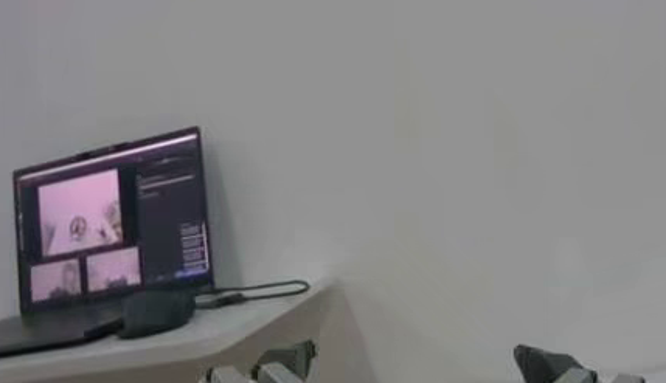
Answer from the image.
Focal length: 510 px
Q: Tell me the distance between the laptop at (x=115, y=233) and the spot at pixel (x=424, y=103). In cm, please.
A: Around 51.9 cm, point to point.
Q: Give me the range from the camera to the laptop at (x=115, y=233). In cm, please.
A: Maybe 84.3 cm.
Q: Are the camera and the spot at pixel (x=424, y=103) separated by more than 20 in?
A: yes
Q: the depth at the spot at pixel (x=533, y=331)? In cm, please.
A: 67.8 cm or so.
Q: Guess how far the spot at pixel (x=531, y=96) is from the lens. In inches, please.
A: Close to 26.7 in.
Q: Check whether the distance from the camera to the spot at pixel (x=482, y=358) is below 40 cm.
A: no
